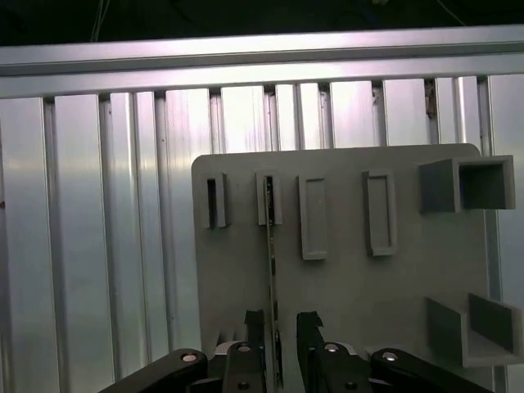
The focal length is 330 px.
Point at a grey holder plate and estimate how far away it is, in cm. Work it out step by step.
Position in the image: (363, 258)
Edges: (198, 273), (485, 264)
Size in the image = √((485 - 198)² + (273 - 264)²) = 287 px
Actual size ≈ 20.5 cm
Distance = focal length · actual size / size in the image = 330 · 20.5 / 287 = 23.6 cm
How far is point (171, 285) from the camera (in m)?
0.23
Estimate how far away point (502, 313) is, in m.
0.20
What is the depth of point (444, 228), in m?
0.23
